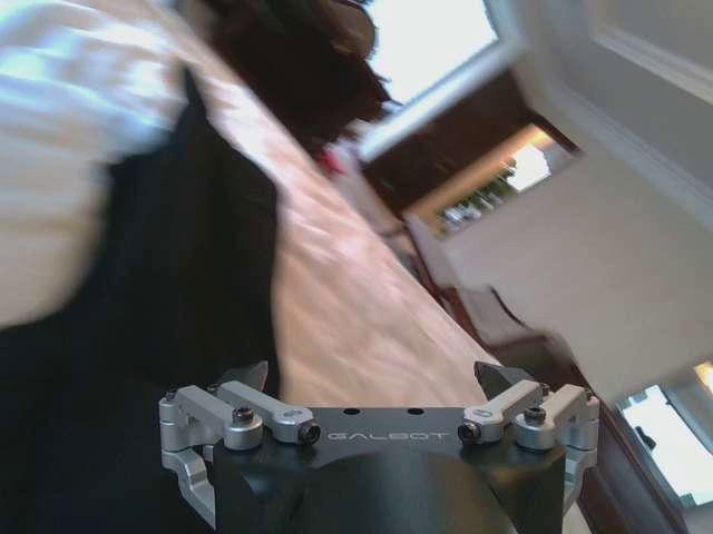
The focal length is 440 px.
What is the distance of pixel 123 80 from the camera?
418mm

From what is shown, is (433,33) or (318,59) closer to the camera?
(318,59)

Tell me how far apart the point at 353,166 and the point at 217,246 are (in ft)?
15.522

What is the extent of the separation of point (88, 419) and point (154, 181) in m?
0.191

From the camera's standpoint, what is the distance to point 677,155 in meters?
3.555

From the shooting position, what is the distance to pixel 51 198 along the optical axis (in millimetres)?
279

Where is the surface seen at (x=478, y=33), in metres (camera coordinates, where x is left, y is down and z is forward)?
(-1.300, -2.432, 4.433)

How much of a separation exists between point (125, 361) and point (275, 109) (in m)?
3.363

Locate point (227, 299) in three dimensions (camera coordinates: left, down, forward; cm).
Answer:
(9.7, 2.3, 34.2)

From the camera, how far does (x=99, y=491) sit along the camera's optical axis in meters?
0.211

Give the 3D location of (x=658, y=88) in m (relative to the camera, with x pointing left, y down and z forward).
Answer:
(-2.345, -1.393, 3.294)

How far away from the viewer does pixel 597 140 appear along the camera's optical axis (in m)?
4.336

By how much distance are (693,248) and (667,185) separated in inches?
26.50

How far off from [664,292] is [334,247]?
3.555 m

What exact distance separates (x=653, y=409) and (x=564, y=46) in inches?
133.81

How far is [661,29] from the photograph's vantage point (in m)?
3.117

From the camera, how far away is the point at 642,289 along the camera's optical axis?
11.099 ft

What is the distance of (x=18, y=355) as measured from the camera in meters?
0.218

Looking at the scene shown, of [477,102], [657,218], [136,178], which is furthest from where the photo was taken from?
[477,102]

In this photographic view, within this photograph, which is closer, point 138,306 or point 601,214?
point 138,306

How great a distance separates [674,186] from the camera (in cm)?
363.2

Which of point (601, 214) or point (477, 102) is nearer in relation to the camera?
point (601, 214)

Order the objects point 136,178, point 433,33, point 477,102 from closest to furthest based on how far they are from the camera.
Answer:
point 136,178 → point 433,33 → point 477,102
